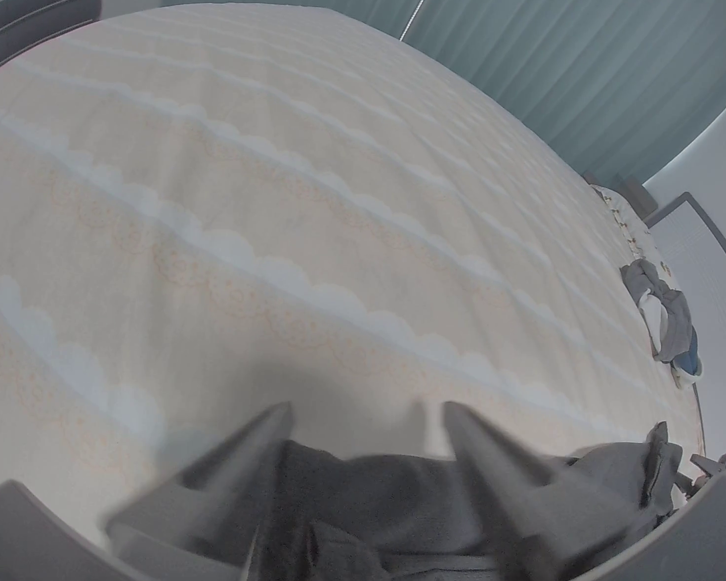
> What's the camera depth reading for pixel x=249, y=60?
Its depth is about 8 inches.
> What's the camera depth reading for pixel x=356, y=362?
Its depth is about 4 inches.
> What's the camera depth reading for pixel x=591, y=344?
Its depth is about 8 inches.
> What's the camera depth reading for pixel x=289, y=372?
Its depth is about 4 inches.
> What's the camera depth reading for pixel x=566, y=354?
Its depth is about 7 inches.
